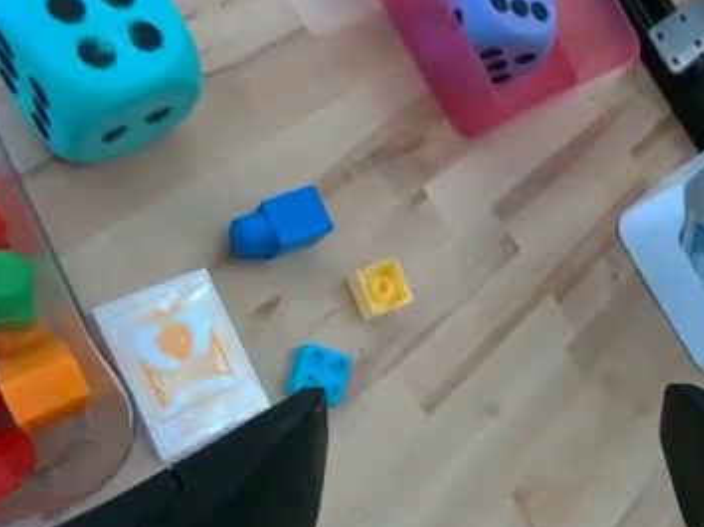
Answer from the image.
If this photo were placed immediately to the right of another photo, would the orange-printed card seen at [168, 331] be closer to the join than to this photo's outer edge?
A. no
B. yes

B.

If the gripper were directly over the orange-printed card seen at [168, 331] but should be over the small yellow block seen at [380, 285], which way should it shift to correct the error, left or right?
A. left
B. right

B.

